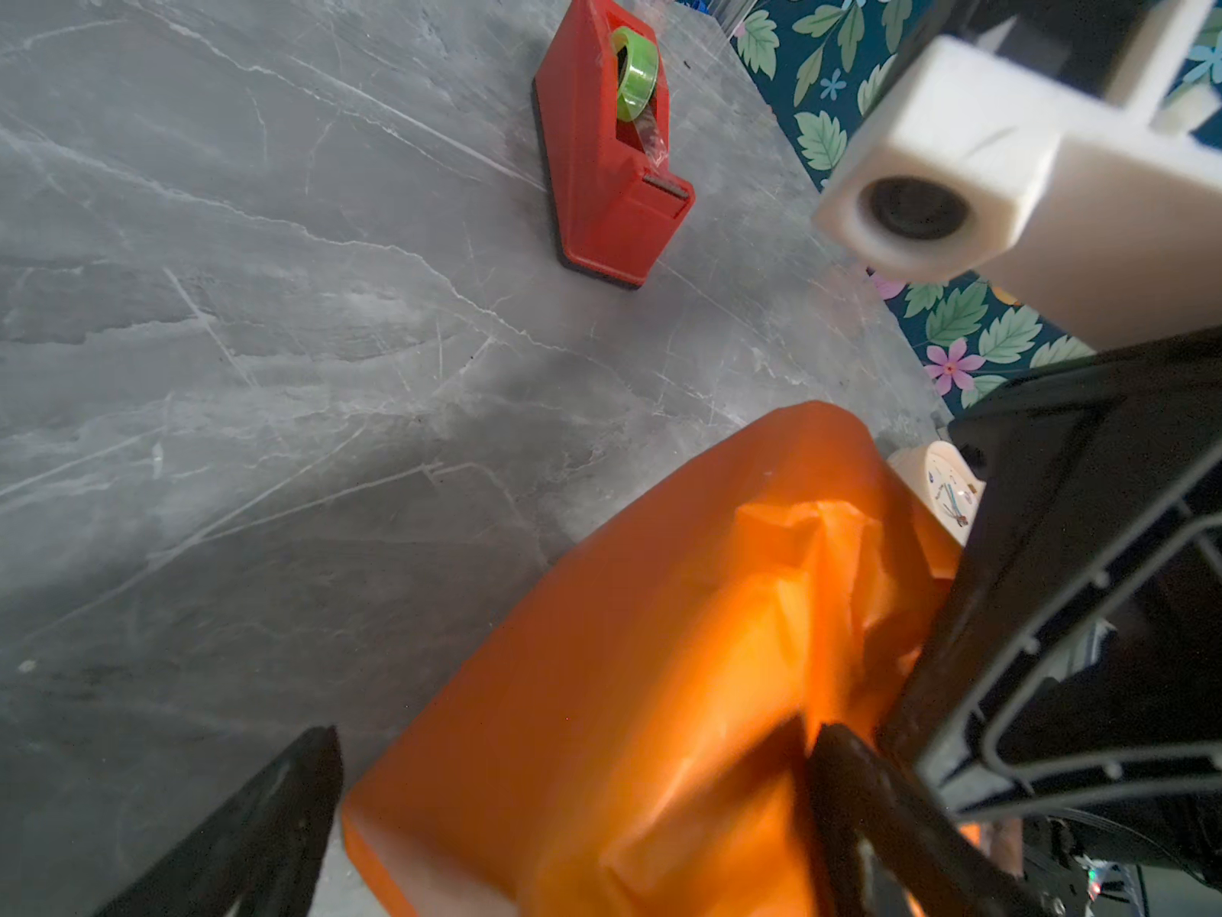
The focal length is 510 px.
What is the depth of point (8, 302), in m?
0.16
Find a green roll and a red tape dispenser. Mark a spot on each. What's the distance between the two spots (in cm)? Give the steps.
Green roll: at (635, 52), depth: about 29.2 cm
Red tape dispenser: at (600, 93), depth: about 28.7 cm
Difference in the image plane: about 3.3 cm
Depth difference = 29.2 - 28.7 = 0.5 cm
Distance = sqrt(difference in the image plane^2 + depth difference^2) = sqrt(3.3^2 + 0.5^2) = 3.3 cm
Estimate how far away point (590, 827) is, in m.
0.08
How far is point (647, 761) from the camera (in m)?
0.08
